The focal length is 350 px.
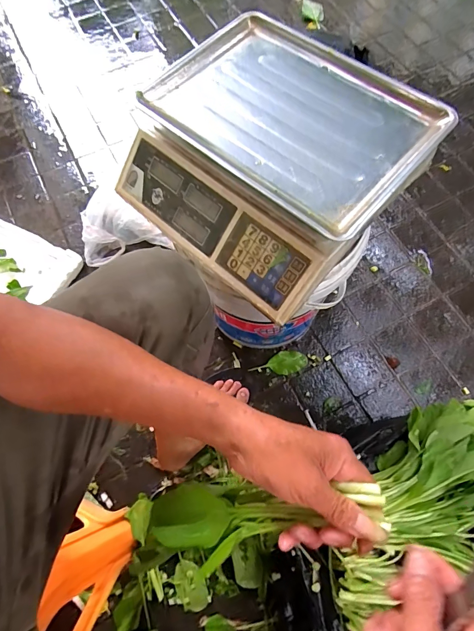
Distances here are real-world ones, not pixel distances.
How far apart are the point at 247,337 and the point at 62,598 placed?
49.2 cm

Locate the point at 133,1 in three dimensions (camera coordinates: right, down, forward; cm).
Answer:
(-38.0, -115.1, 128.0)

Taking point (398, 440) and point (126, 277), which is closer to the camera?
point (126, 277)

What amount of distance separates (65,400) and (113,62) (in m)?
1.304

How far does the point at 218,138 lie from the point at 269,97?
95mm

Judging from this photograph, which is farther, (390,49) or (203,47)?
(390,49)

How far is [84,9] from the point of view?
4.047 feet

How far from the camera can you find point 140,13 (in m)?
1.263

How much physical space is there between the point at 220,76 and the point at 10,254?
72.5cm

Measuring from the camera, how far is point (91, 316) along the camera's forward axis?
1.056ft

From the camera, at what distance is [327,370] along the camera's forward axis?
78.4cm

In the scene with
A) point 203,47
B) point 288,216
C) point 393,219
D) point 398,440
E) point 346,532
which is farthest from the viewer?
point 393,219

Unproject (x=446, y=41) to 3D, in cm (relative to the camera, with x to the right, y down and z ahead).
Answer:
(73.2, -96.2, 122.5)

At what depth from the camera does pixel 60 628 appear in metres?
0.624

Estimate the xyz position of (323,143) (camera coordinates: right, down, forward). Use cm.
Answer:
(10.6, -21.0, 42.7)

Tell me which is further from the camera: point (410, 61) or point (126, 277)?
point (410, 61)

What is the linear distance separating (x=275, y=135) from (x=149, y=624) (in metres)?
0.823

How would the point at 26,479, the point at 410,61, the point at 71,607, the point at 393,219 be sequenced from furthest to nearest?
the point at 410,61, the point at 393,219, the point at 71,607, the point at 26,479

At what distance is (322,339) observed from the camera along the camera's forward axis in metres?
0.799

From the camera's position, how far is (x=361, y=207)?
37.1 cm

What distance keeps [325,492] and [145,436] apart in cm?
56.6

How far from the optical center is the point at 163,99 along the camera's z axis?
0.454m

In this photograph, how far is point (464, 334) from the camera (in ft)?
2.657
